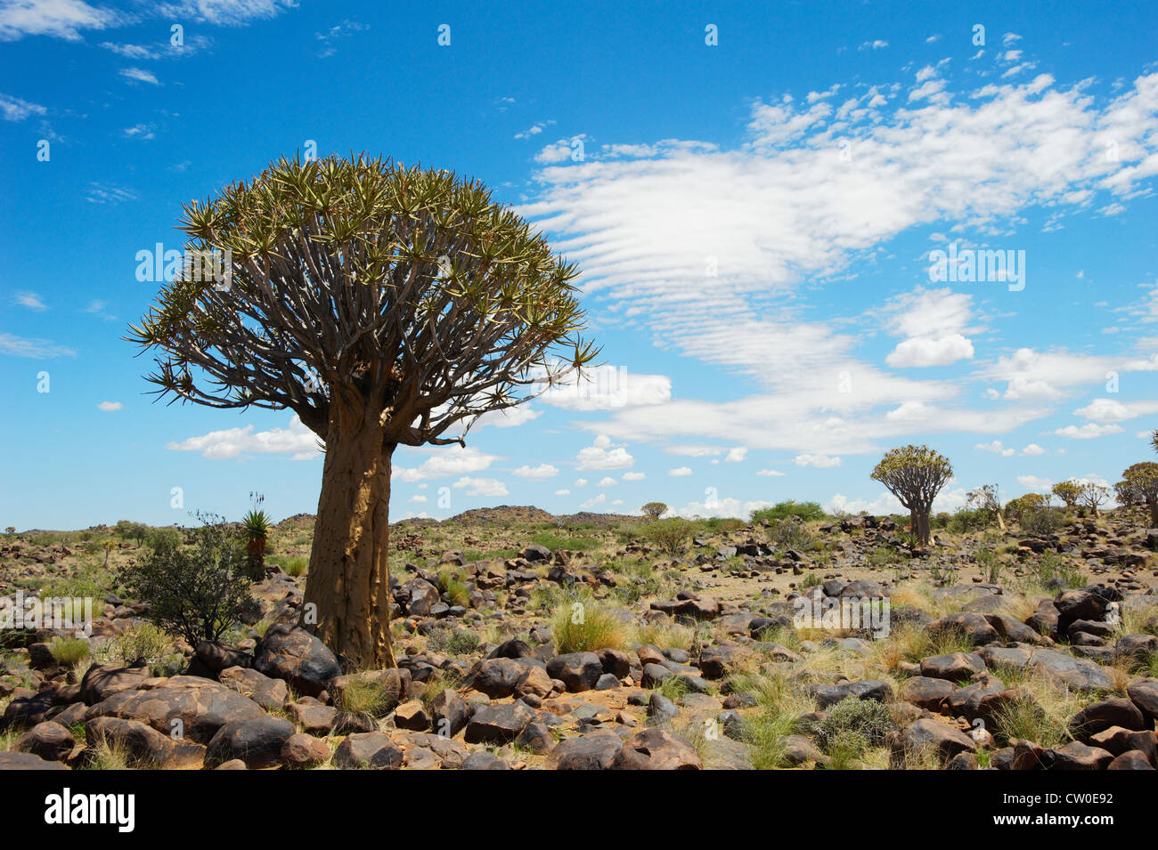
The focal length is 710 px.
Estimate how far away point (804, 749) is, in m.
6.121
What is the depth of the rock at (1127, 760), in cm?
521.1
